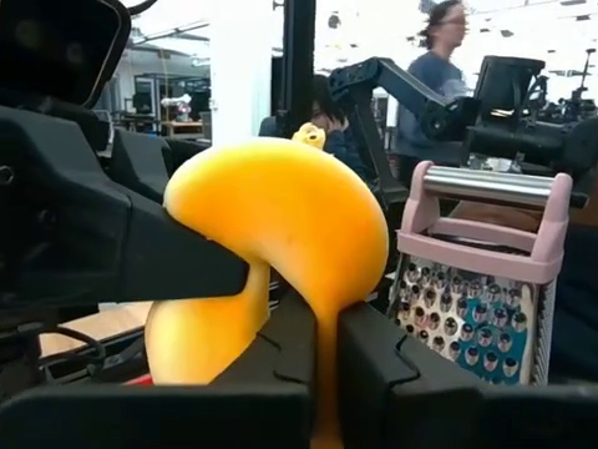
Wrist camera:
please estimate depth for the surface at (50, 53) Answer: 0.14m
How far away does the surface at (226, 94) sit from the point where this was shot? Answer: 4.23m
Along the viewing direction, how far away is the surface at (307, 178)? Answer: 0.09m
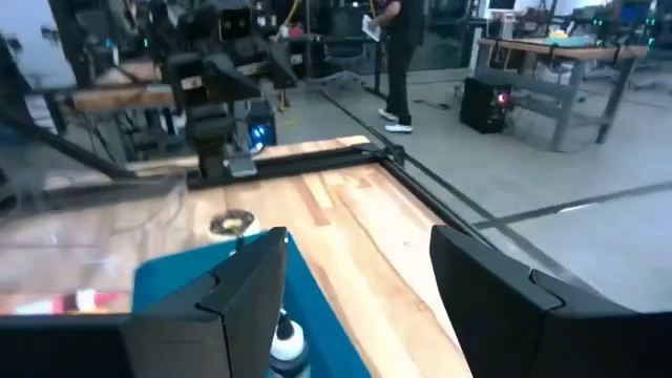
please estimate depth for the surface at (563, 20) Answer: 3.41m
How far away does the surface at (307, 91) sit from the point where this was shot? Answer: 5.07m
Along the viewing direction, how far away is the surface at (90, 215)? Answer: 0.61m
